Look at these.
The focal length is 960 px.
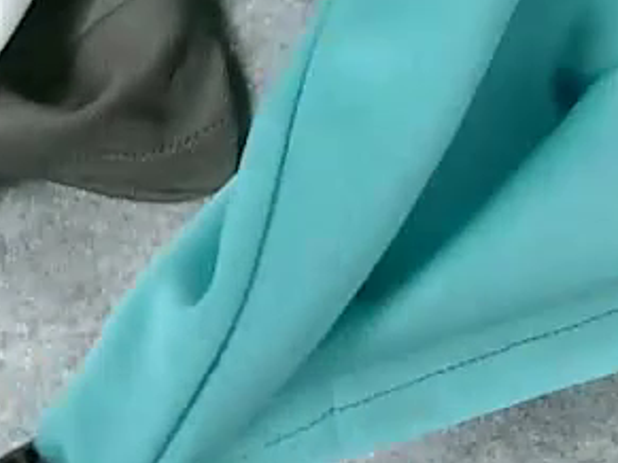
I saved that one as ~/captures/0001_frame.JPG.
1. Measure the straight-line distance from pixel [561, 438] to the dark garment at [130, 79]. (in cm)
13.5 centimetres
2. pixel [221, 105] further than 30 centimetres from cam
No
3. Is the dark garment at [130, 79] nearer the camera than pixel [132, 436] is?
No
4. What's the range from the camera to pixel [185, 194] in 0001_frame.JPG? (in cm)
23.6 centimetres
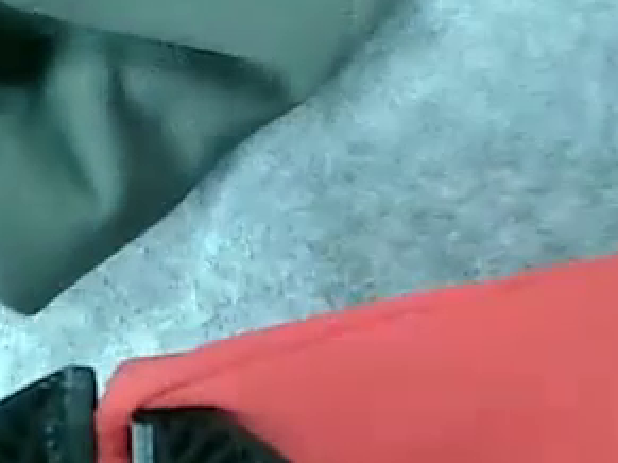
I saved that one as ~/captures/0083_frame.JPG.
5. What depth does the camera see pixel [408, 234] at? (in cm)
17.9 centimetres
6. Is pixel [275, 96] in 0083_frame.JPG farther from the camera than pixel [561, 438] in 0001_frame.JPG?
No
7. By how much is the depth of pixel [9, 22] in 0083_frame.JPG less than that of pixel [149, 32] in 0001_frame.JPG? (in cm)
6.5 centimetres
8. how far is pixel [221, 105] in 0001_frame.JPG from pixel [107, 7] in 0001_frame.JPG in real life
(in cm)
3.5 centimetres
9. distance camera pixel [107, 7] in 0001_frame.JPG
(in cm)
21.4 centimetres
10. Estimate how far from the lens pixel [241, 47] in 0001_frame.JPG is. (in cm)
22.8 centimetres
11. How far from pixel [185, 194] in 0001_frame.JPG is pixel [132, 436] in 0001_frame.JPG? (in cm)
12.6 centimetres
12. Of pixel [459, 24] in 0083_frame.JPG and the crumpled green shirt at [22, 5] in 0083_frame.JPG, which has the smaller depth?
The crumpled green shirt at [22, 5] in 0083_frame.JPG
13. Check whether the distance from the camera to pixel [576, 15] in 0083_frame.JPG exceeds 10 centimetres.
Yes
